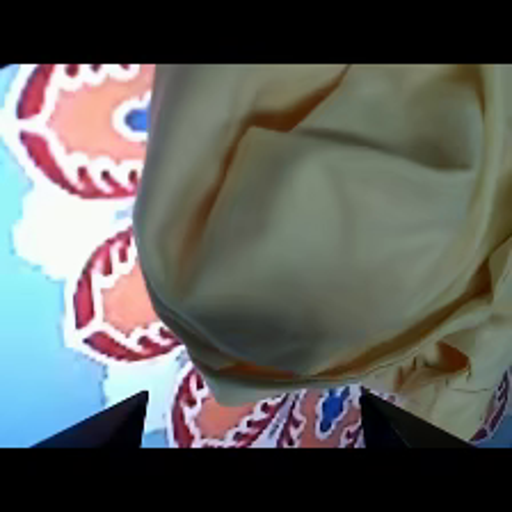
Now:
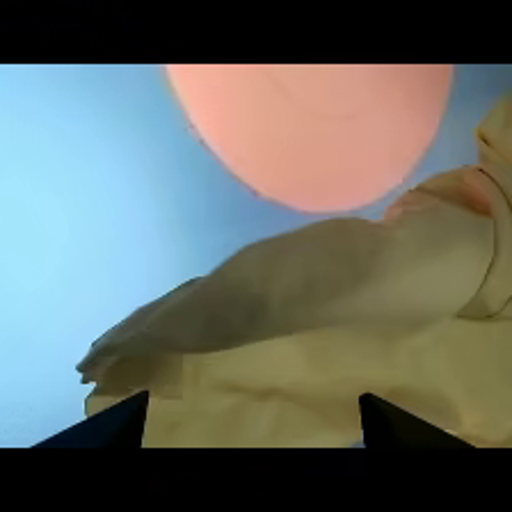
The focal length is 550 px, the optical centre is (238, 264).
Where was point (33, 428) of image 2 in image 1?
out of view
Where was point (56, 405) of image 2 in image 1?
out of view
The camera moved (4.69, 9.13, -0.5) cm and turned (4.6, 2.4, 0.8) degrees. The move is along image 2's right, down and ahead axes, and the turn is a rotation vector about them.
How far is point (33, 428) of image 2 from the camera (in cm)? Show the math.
Same point in image 1: out of view, so can't triangulate
Depth by eye ≈ 26.0 cm
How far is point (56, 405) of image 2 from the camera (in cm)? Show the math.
Same point in image 1: out of view, so can't triangulate
Depth by eye ≈ 26.4 cm
